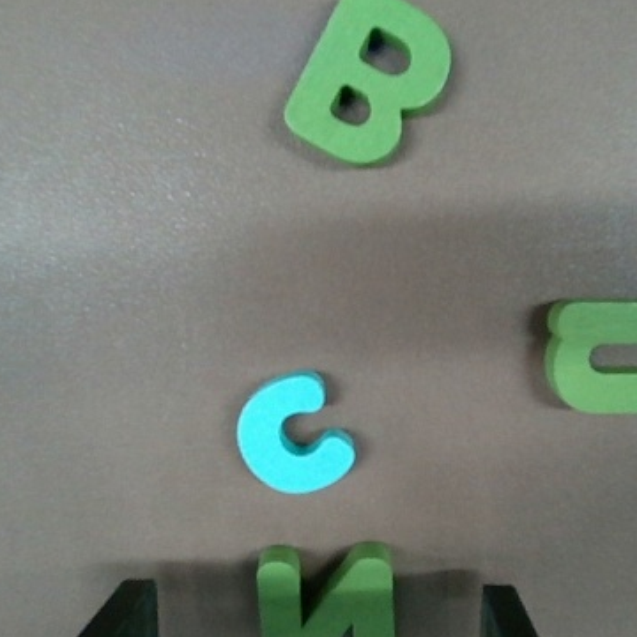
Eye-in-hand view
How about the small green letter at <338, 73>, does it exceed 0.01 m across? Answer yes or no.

yes

